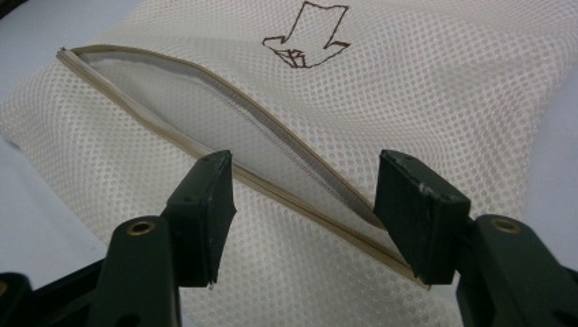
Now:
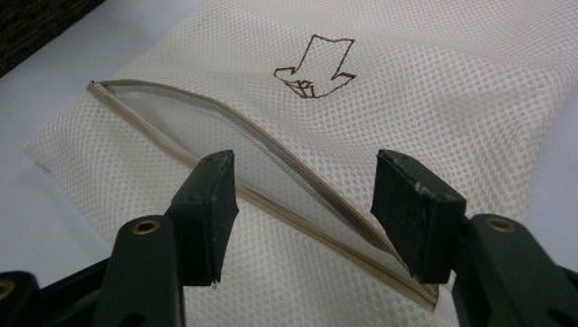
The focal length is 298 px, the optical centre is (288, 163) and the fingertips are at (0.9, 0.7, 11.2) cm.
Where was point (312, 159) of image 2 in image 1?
[303, 129]
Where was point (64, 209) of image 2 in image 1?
[35, 186]
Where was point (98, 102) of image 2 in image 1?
[70, 71]
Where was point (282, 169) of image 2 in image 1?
[272, 142]
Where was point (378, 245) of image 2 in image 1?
[373, 222]
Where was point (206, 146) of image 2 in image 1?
[189, 119]
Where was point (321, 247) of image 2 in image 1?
[311, 224]
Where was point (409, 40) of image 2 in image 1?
[407, 6]
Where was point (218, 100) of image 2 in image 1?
[200, 64]
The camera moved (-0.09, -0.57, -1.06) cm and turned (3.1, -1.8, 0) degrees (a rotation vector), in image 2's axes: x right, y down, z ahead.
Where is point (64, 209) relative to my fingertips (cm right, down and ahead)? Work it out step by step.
Match in image 1: (35, 186)
Lens distortion: small
Without the rotation = (35, 186) rotated by (-3.1, 1.8, 0) degrees = (49, 202)
Shift in x = 49 − 64 = -15 px
Pixels from centre = 49 − 288 = -239 px
Depth = (focal length × move right − pixels from centre × move ahead) / shift = (298 × (-0.09) − (-239) × (-1.06)) / (-15) = (-26.82 − 253.34) / (-15) = -280.16 / (-15) = 18.7 cm
Right of the camera = (x − centre x) × depth / focal length = (64 − 288) × 18.7 / 298 = -14.1 cm
Down from the camera = (y − centre y) × depth / focal length = (209 − 163) × 18.7 / 298 = 2.9 cm
From the fingertips = (right, down, depth) − fingertips = (-14.1, 2.9, 18.7) − (0.9, 0.7, 11.2) = (-15.0, 2.2, 7.5) cm
Is that point where the fingertips would close? no
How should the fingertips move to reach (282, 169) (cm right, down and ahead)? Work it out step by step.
Match in image 1: (272, 142)
Lens distortion: small
Without the rotation = (272, 142) rotated by (-3.1, 1.8, 0) degrees = (281, 158)
Shift in y = 158 − 169 = -11 px
Pixels from centre = 158 − 163 = -5 px
Depth = (focal length × move down − pixels from centre × move ahead) / shift = (298 × (-0.57) − (-5) × (-1.06)) / (-11) = (-169.86 − 5.3) / (-11) = -175.16 / (-11) = 15.9 cm
Right of the camera = (x − centre x) × depth / focal length = (282 − 288) × 15.9 / 298 = -0.3 cm
Down from the camera = (y − centre y) × depth / focal length = (169 − 163) × 15.9 / 298 = 0.3 cm
From the fingertips = (right, down, depth) − fingertips = (-0.3, 0.3, 15.9) − (0.9, 0.7, 11.2) = (-1.2, -0.4, 4.7) cm
Is that point where the fingertips would close? no
